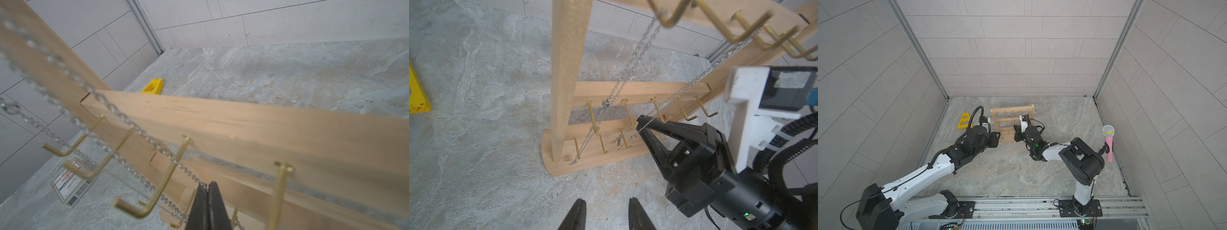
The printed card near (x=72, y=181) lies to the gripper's left.
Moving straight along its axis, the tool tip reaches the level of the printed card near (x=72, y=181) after 156 mm.
